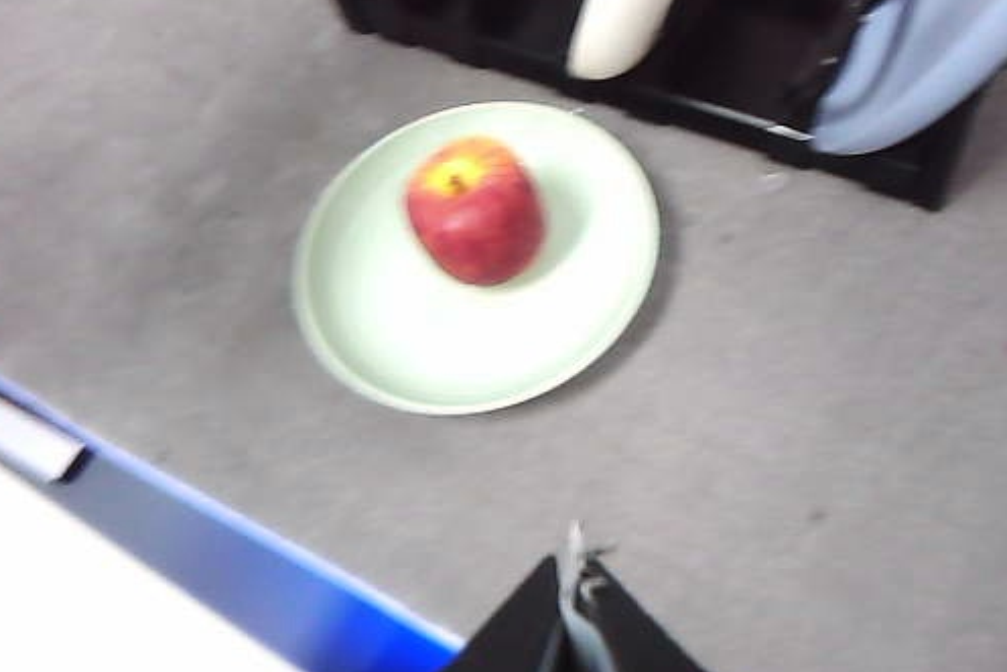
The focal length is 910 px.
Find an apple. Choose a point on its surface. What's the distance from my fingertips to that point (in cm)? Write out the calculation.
Where the fingertips would meet: pixel (571, 579), depth ~ 13.4 cm
Apple: pixel (472, 202), depth ~ 45.7 cm
Forward = object depth - fingertip depth = 45.7 - 13.4 = 32.3 cm
Right of the fingertips ~ -5.0 cm
Down from the fingertips ~ -12.6 cm
Distance = sqrt(forward**2 + right**2 + down**2) = sqrt(32.3**2 + (-5.0)**2 + (-12.6)**2) = 35.0 cm
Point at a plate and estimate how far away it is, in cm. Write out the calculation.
Location: (409, 336)
Edges: (307, 342), (643, 174)
Size in the image = sqrt((643 - 307)**2 + (342 - 174)**2) = 376 px
Real size ~ 20.5 cm
Distance = focal length * real size / size in the image = 910 * 20.5 / 376 = 49.6 cm
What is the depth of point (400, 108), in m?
0.579
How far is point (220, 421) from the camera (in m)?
0.504
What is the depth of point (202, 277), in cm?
54.6
